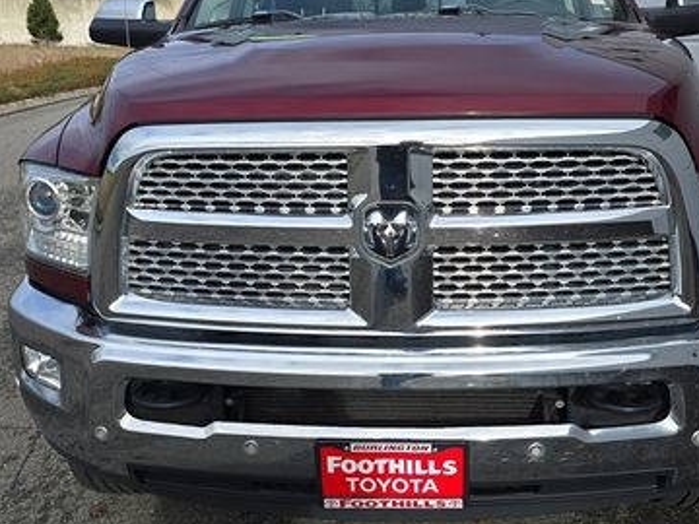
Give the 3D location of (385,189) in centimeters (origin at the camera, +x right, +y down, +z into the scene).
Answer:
(8, -16, 178)

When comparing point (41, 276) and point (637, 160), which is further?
point (41, 276)

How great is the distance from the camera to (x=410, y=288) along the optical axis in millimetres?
1829

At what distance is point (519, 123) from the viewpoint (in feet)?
5.72

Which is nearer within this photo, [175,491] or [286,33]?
[175,491]

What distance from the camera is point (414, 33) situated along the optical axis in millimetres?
2296

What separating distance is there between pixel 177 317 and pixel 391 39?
3.06ft

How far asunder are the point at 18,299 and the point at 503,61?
53.4 inches

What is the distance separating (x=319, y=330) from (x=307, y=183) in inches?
13.2

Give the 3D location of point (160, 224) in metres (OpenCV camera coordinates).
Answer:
(-0.43, -0.09, 1.88)

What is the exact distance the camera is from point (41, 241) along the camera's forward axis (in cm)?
208

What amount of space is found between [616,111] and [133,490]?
1.45 meters

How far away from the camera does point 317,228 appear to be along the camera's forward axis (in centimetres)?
182

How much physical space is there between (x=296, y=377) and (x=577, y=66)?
97 centimetres

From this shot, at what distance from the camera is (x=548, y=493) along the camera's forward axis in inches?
75.1

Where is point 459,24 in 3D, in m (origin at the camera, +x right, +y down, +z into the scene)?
(0.34, -0.74, 2.51)

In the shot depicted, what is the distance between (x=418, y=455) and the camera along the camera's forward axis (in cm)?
184

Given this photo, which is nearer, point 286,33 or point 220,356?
point 220,356

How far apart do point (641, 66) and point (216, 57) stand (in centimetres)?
109

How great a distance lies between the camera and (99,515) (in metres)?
2.69

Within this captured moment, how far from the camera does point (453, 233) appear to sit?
5.90 feet
